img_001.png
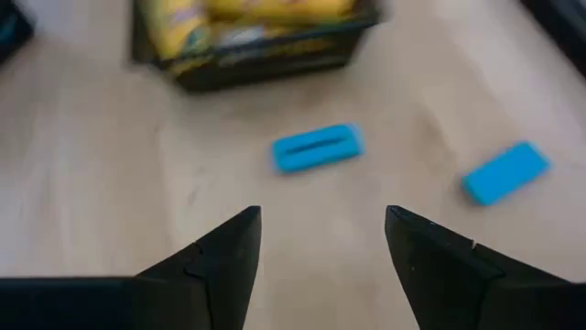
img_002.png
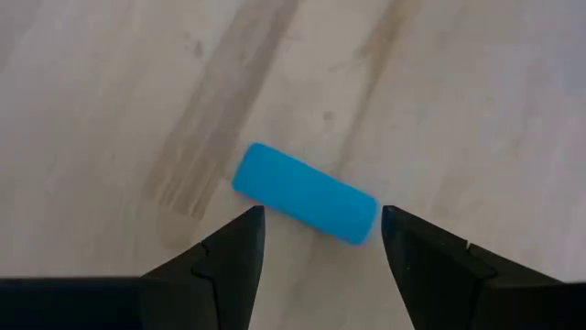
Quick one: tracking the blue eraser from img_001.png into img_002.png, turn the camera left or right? Left
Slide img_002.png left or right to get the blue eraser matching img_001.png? Right
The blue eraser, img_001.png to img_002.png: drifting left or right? Left
